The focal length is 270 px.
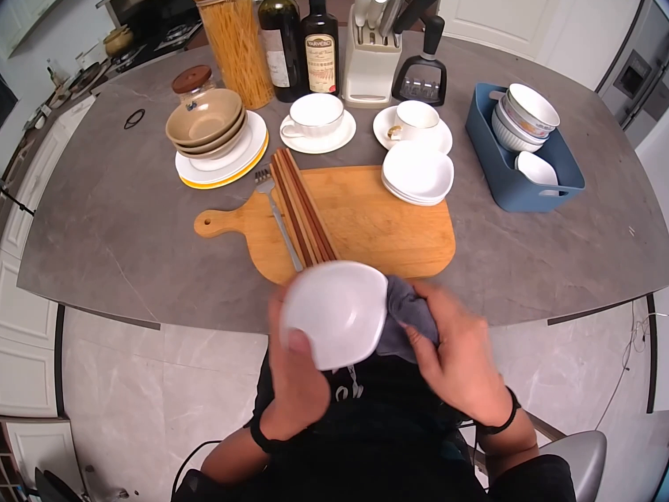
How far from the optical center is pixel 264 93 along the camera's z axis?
48.4cm

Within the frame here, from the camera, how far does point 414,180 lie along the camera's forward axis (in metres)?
0.35

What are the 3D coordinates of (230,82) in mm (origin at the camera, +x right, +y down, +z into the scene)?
(-205, -332, 436)

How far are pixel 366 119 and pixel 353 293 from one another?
368 mm

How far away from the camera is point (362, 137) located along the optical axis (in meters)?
0.45

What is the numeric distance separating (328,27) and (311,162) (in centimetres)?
24.8

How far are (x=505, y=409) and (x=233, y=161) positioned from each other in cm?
53.3

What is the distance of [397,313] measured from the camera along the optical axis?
22.9cm

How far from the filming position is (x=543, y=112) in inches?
12.94

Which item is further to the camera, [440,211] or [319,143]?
[319,143]

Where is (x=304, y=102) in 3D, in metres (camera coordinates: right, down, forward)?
(-0.051, -0.252, 0.414)

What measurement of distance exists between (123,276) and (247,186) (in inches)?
10.93

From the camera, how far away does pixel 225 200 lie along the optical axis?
0.42 metres

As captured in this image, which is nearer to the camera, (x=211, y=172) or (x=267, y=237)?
(x=267, y=237)

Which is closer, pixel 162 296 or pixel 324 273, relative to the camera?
pixel 324 273

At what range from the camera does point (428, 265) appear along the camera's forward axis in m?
0.35

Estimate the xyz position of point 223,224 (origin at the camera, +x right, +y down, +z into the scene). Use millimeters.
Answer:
(-168, -41, 387)

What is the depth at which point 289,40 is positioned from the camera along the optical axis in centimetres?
37.7

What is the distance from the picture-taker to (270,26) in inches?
13.67

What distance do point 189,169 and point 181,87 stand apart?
0.19 metres

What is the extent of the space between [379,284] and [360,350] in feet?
0.21
